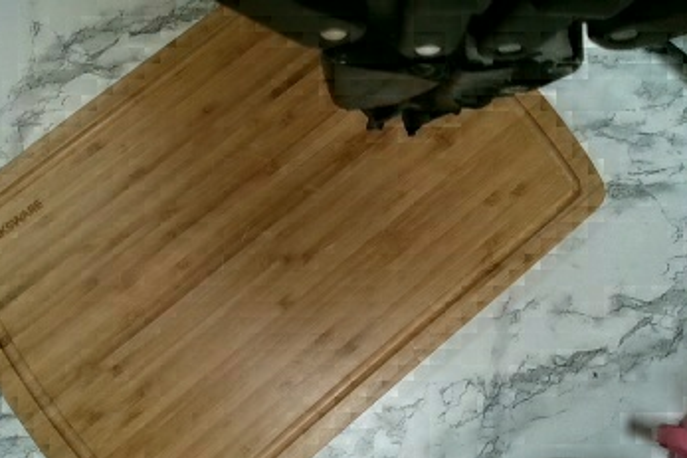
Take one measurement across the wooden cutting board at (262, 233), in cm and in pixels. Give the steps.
Real size ≈ 29.6 cm
Endpoints: (138, 68), (382, 393)
Size in the image = √((382 − 138)² + (393 − 68)²) = 406 px
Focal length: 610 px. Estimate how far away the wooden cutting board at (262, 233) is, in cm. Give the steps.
Distance = focal length × real size ÷ size in the image = 610 × 29.6 ÷ 406 = 44.5 cm
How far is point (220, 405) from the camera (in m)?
0.409
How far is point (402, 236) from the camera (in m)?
0.426
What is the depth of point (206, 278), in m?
0.425
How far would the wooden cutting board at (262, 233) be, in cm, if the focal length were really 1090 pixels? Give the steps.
Distance = focal length × real size ÷ size in the image = 1090 × 29.6 ÷ 406 = 79.5 cm
